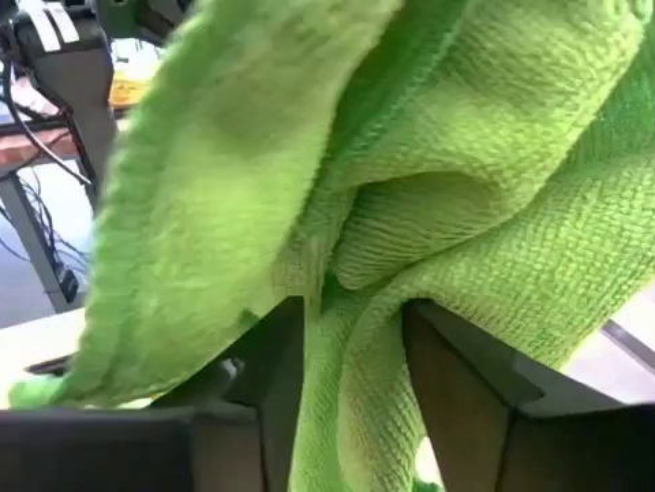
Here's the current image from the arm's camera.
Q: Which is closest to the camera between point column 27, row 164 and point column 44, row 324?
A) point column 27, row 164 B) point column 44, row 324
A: B)
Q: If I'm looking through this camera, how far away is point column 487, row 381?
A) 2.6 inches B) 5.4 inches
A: A)
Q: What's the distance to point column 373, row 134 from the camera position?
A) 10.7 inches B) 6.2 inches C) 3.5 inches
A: C)
